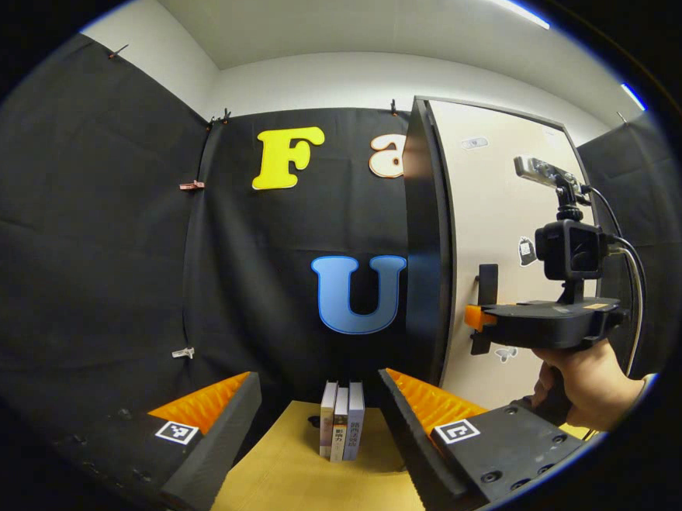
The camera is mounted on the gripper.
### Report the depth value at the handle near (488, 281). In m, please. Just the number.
0.320

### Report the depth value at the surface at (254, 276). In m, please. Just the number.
0.863

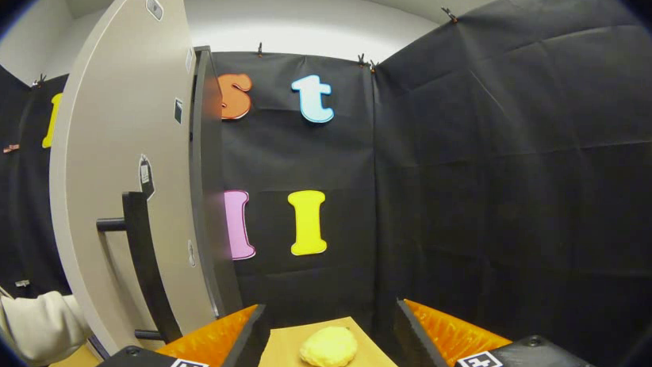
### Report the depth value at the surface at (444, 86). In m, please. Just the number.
0.521

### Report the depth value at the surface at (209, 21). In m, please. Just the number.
0.812

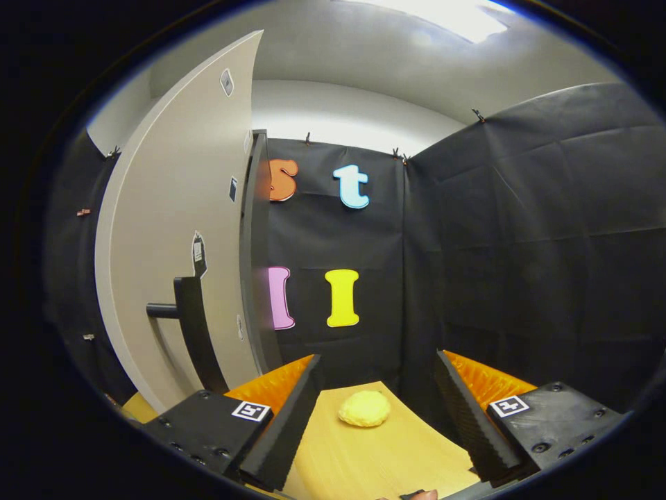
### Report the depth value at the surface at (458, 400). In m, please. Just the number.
0.072

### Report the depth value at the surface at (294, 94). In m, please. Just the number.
0.955

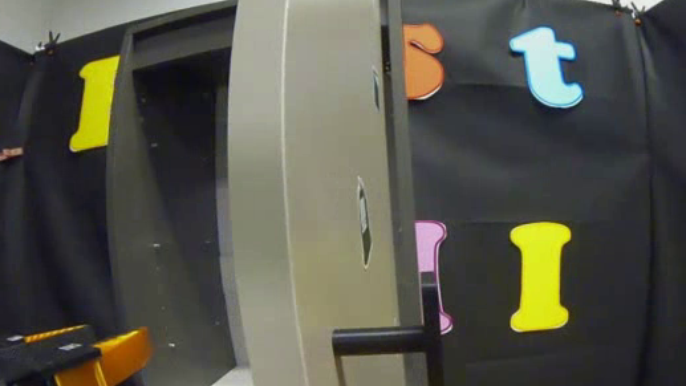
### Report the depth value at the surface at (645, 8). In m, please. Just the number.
0.744

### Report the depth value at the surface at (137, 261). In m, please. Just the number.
0.370

